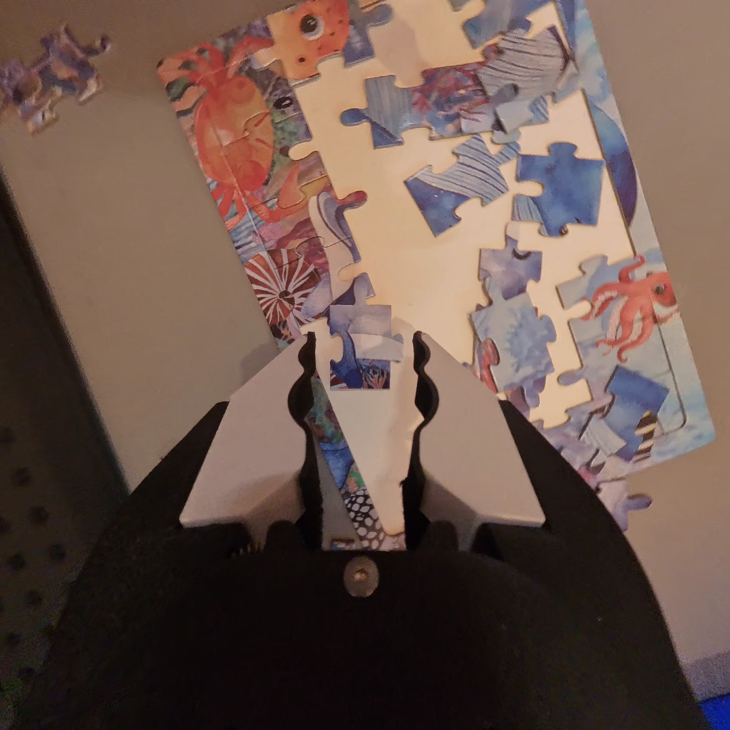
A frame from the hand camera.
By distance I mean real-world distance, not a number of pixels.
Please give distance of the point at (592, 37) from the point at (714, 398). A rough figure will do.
It comes to 8 in.
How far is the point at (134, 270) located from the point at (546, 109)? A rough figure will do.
Somewhere around 9 in.
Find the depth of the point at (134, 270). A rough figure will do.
Around 7 in.
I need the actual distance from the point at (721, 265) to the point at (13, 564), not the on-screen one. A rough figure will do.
16 in
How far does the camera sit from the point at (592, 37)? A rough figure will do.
6 in.
